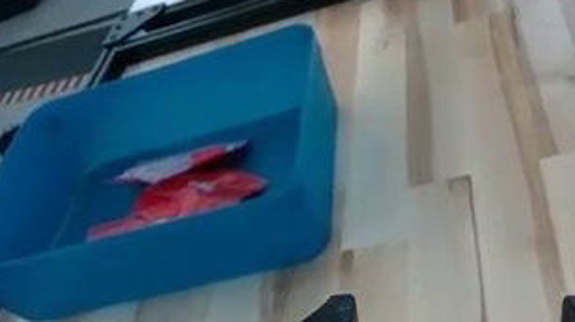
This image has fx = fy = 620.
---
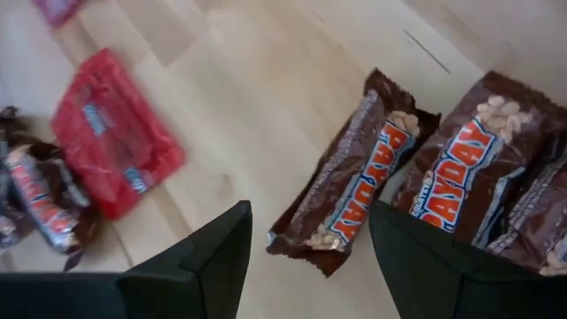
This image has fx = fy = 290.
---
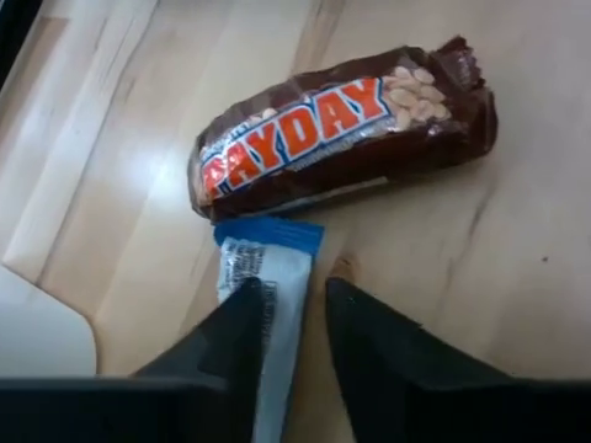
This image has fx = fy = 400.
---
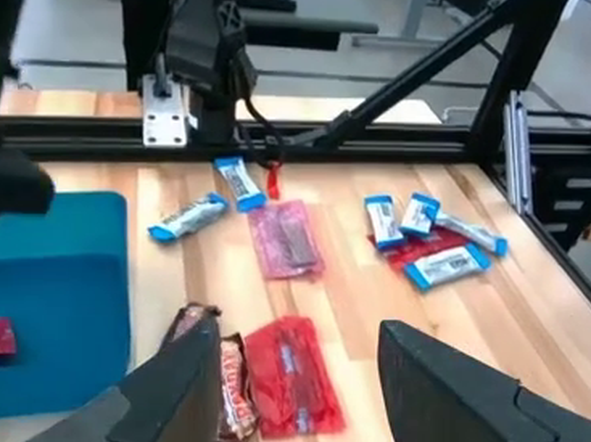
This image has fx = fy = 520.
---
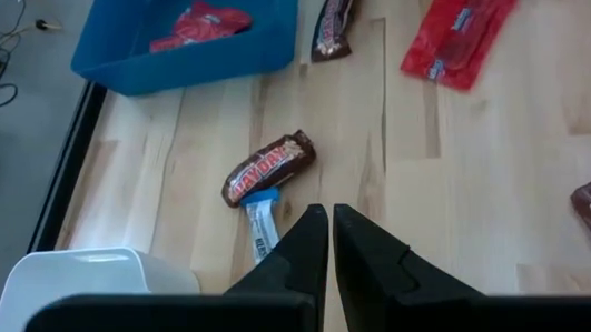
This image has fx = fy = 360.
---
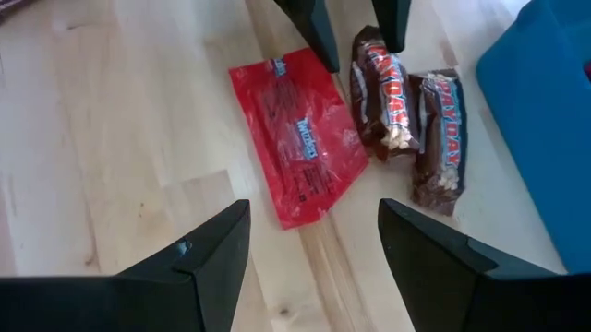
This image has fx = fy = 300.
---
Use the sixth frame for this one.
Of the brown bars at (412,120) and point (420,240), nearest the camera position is point (420,240).
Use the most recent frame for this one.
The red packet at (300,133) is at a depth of 18.8 cm.
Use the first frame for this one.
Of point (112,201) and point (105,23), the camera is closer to point (112,201).
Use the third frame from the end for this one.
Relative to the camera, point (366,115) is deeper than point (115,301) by 20.1 cm.
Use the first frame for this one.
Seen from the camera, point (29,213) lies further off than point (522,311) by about 21.5 cm.
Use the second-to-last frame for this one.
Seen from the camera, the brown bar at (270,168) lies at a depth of 31.0 cm.
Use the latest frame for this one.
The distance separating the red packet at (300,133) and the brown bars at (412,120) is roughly 6.8 cm.
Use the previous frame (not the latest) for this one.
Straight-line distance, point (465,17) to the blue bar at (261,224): 25.2 cm.
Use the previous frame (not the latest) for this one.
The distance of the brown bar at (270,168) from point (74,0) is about 272.9 cm.
